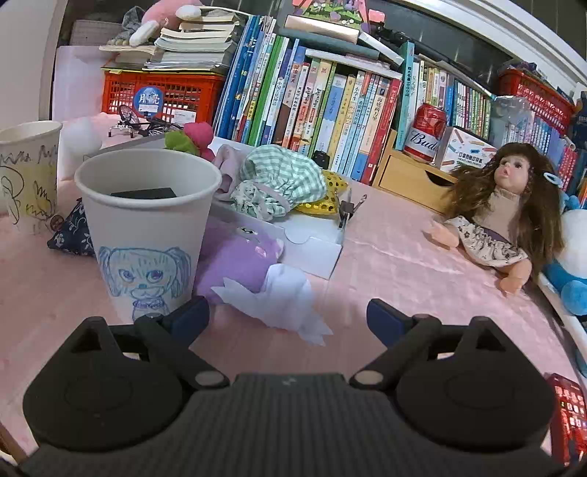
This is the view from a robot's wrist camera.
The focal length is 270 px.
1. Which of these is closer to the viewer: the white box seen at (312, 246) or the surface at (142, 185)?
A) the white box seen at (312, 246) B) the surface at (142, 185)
B)
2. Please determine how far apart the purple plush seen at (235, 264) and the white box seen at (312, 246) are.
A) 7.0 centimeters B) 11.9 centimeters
A)
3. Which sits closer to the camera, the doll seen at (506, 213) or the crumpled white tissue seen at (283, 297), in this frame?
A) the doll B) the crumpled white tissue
B)
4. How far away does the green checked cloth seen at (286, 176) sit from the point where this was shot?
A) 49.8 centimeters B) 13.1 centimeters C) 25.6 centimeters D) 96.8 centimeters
C)
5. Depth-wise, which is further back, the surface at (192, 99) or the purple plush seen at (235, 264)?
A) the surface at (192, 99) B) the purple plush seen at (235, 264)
A)
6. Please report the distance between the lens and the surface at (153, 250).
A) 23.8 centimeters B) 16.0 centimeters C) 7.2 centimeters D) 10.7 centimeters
D)
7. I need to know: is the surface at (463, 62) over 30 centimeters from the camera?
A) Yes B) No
A)
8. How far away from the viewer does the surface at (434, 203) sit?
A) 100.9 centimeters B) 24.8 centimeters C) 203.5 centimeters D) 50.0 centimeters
D)
